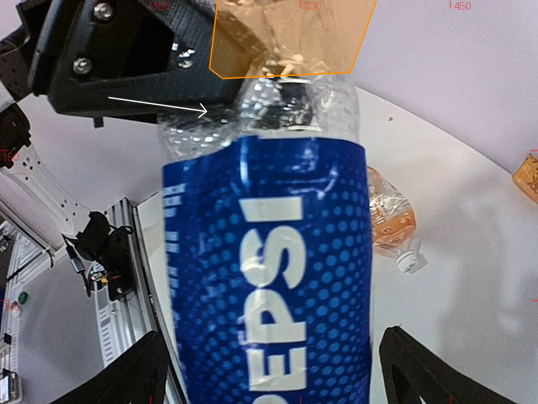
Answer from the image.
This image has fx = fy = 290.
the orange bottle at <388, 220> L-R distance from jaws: right: 0.183 metres
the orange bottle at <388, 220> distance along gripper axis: 0.301 metres
